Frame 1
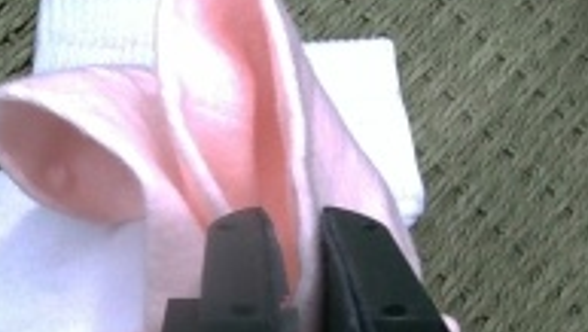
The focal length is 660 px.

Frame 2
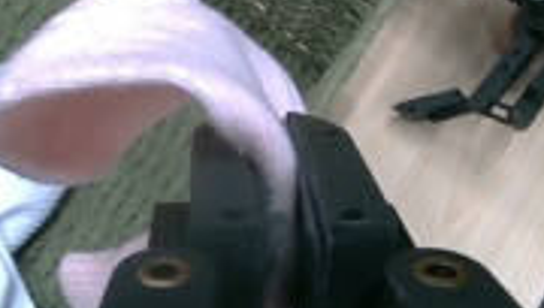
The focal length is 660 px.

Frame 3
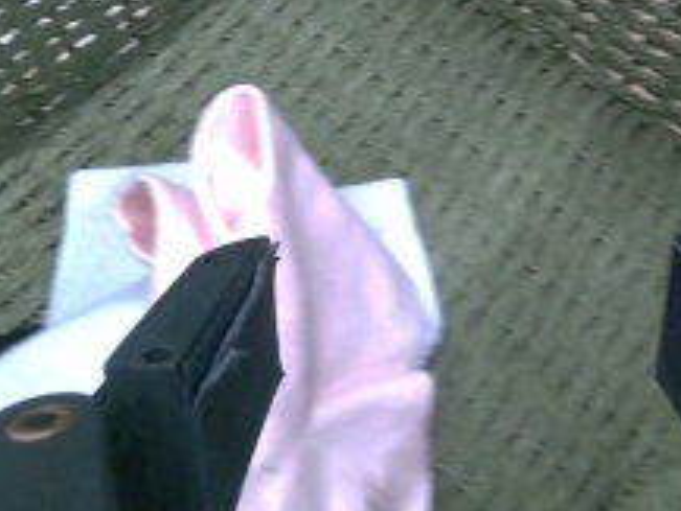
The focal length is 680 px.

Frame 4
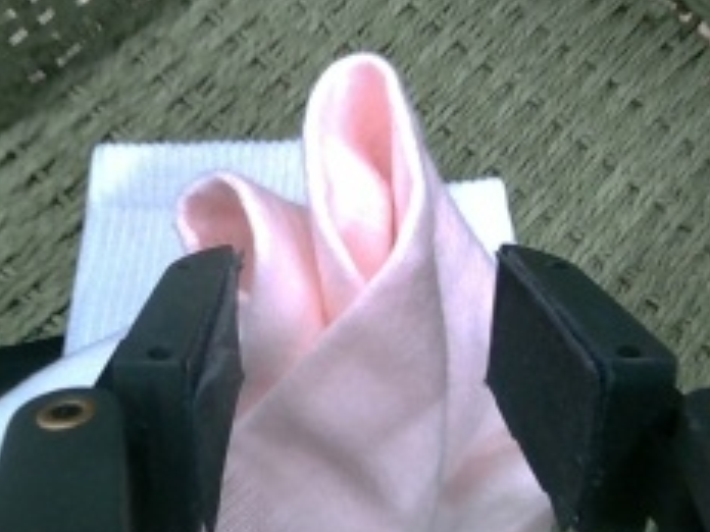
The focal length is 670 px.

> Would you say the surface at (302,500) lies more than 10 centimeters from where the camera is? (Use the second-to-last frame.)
yep
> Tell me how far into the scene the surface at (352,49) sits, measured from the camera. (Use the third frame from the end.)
about 27.4 centimeters
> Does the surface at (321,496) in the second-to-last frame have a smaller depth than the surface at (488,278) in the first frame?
yep
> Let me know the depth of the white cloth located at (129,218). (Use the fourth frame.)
about 17.3 centimeters
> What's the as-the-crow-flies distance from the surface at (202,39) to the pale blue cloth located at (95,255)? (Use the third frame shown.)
about 10.2 centimeters
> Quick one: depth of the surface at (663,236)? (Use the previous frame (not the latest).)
about 24.4 centimeters
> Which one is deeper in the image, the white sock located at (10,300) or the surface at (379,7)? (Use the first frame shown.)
the surface at (379,7)
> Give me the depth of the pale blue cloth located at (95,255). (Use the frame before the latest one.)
about 23.1 centimeters
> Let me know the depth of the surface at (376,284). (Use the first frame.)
about 8.7 centimeters
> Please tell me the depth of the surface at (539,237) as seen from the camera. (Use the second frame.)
about 41.5 centimeters
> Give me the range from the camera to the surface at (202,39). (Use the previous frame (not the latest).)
about 27.9 centimeters
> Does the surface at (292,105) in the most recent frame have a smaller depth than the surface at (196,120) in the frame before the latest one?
yep
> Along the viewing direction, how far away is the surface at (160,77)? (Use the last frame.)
about 19.9 centimeters
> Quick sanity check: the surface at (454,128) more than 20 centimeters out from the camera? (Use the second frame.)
yep
